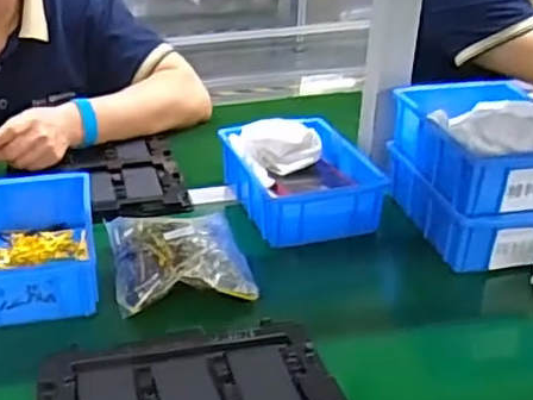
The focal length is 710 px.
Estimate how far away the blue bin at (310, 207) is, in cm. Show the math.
Edges: (224, 181), (389, 181)
Real size ≈ 19.5 cm
Apparent size = 389 - 224 = 165 px
Distance from the camera = focal length · real size / apparent size = 710 · 19.5 / 165 = 83.9 cm
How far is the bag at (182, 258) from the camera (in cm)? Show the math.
Edges: (114, 285), (250, 267)
Real size ≈ 13.9 cm
Apparent size = √((250 - 114)² + (285 - 267)²) = 137 px
Distance from the camera = focal length · real size / apparent size = 710 · 13.9 / 137 = 72.0 cm
